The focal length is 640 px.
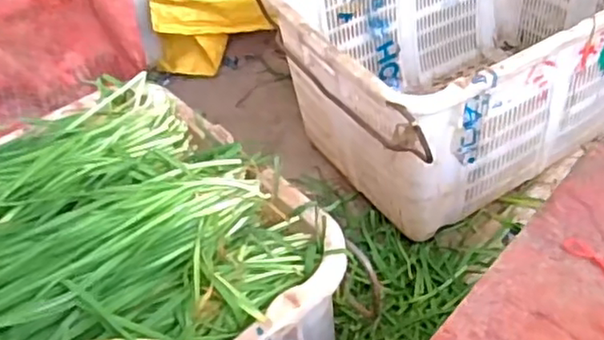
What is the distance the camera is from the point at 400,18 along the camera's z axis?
1423mm

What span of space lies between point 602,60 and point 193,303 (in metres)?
0.860

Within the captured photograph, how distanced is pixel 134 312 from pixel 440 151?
52.8 cm

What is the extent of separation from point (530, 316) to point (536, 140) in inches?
23.97

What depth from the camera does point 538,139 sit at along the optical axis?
1.150 meters

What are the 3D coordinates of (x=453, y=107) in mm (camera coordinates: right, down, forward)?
(225, -92, 932)

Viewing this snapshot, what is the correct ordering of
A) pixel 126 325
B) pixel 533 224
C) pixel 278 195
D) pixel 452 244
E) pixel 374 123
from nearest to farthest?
1. pixel 126 325
2. pixel 533 224
3. pixel 278 195
4. pixel 374 123
5. pixel 452 244

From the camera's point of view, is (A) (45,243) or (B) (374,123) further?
(B) (374,123)

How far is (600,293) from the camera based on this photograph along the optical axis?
62.4 cm

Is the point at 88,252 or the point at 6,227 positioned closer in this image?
the point at 88,252

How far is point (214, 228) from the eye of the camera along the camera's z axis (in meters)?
0.701

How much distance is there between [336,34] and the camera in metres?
1.337

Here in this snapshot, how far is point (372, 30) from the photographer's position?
1.372 metres

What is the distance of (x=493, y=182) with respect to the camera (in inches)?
45.66

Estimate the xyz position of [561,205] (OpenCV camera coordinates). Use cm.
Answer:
(29.7, 4.1, 69.6)

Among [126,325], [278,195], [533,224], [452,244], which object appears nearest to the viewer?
[126,325]

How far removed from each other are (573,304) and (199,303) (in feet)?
1.226

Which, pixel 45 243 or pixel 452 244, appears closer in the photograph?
pixel 45 243

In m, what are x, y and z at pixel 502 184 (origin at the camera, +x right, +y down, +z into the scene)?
(0.383, 0.027, 1.181)

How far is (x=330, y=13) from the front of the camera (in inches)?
51.23

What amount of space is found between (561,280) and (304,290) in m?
0.268

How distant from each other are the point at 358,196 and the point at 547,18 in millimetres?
717

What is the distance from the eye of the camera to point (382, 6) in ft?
4.445
